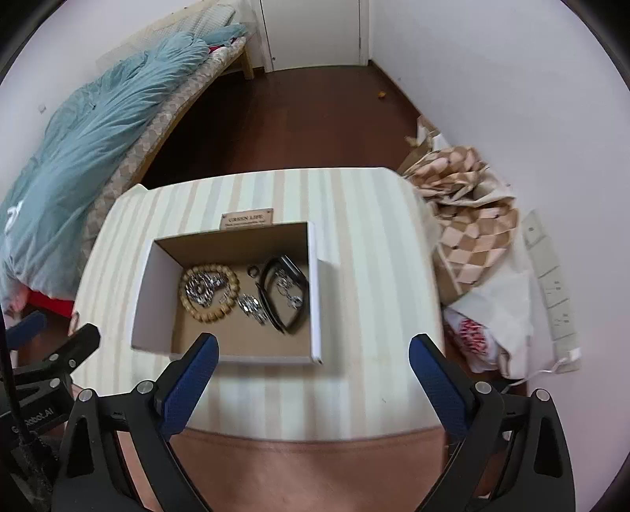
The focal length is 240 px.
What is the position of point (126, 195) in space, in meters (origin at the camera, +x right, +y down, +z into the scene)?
(-0.394, -0.152, 0.386)

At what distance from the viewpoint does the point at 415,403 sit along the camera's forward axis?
20.2 centimetres

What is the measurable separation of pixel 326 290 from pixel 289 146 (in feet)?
3.371

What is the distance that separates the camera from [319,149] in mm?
1054

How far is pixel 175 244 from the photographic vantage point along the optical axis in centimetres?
23.8

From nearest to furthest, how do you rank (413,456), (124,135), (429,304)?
1. (413,456)
2. (429,304)
3. (124,135)

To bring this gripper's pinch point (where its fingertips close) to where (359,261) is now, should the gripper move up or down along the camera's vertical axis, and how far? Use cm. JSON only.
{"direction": "up", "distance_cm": 4.4}

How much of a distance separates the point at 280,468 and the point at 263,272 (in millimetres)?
212

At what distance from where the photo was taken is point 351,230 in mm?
294

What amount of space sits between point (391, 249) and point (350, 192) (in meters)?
0.102

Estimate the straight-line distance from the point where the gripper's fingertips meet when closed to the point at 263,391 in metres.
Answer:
0.136

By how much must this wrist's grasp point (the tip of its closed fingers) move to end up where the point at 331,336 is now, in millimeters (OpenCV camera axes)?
(18, 33, 112)

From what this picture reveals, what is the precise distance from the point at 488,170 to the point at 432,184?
26.0 cm

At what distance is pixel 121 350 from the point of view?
243 mm

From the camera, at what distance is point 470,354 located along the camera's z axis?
1.659ft

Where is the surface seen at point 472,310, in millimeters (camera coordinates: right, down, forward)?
(406, 107, 516)

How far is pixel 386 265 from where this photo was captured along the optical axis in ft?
0.888

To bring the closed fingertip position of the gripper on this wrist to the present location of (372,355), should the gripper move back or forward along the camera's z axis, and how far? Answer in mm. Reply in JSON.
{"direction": "forward", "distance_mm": 100}

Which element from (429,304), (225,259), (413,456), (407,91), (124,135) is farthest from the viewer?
(407,91)

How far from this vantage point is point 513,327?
421mm

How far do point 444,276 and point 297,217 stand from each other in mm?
444

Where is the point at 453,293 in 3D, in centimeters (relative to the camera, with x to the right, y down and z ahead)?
(36.6, 6.7, 55.8)

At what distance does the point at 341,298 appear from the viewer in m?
0.258

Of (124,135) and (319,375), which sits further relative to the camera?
(124,135)

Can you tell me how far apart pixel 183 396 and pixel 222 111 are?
70.97 inches

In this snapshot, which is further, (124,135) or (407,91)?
(407,91)

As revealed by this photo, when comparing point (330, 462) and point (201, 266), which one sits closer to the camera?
point (330, 462)
